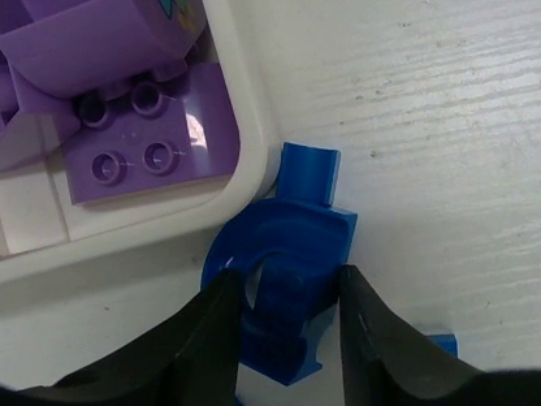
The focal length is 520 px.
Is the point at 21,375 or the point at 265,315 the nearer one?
the point at 265,315

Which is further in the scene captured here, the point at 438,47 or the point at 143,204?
the point at 143,204

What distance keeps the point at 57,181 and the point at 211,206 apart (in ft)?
0.308

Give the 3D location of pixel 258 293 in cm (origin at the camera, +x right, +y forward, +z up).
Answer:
(-0.3, 14.3, -2.5)

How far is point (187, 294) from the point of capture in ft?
0.547

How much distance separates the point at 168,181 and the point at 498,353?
0.106 metres

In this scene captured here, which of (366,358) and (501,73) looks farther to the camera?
(501,73)

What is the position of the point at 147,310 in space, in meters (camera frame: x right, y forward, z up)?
(-0.040, 0.170, -0.035)

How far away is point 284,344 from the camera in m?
0.140

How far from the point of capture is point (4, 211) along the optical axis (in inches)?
6.94

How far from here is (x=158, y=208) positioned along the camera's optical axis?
168mm

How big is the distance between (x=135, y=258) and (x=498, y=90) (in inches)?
4.83

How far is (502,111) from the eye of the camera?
5.56 inches

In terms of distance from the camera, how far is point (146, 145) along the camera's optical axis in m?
0.144

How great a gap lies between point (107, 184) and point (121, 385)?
0.274ft

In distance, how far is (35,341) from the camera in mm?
181

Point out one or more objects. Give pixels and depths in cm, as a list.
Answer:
- seventh blue lego (282, 240): 14.4 cm

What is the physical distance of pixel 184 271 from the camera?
0.547 feet
